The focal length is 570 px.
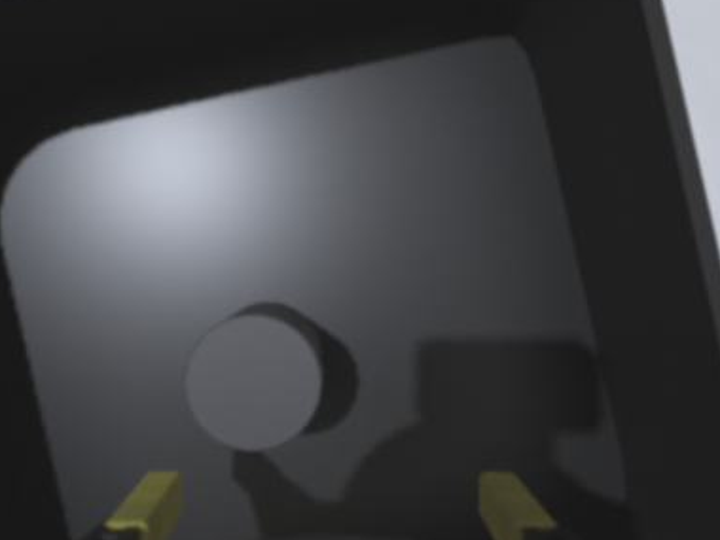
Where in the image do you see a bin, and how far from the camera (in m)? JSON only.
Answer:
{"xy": [307, 165], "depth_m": 0.197}

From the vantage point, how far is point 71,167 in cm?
19.1

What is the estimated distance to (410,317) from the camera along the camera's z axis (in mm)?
200

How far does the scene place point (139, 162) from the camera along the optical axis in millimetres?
193

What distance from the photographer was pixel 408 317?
200mm

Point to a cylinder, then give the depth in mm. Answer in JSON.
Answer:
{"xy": [256, 378], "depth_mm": 151}

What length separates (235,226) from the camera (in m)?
0.195

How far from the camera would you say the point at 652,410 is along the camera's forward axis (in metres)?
0.178

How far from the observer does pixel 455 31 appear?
0.200m

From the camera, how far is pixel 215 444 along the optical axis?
0.644 feet
